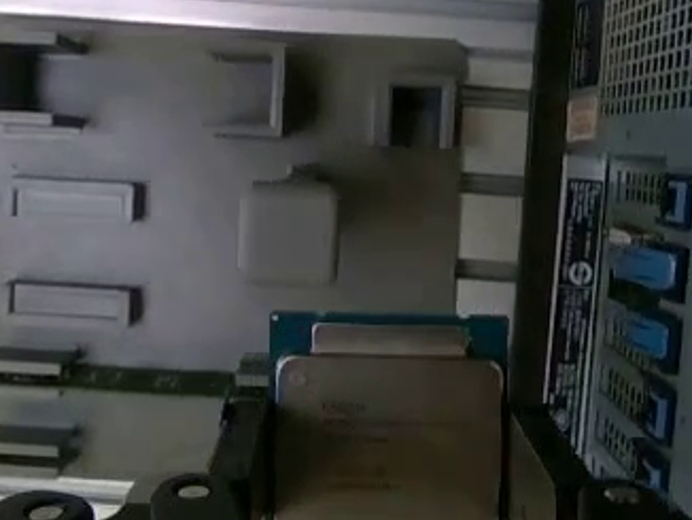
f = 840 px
Q1. How far is the spot at pixel (661, 18) from me, looking through this camera?
A1. 26.1 cm.

Q2. Which has the larger depth value, the spot at pixel (461, 349) or the spot at pixel (502, 217)?
A2. The spot at pixel (502, 217).

Q3. Which has the larger depth value, the spot at pixel (631, 22) or the spot at pixel (495, 451)?
A3. The spot at pixel (631, 22).

Q4. What's the z-distance of the spot at pixel (192, 298) from the camera?
A4. 38.2 cm.

Q5. What's the distance from my viewpoint to the spot at pixel (525, 357)?
A5. 37.6 cm.

Q6. Measure the straight-line distance from the spot at pixel (631, 22) to the spot at pixel (495, 451).
A6. 18.8 cm.

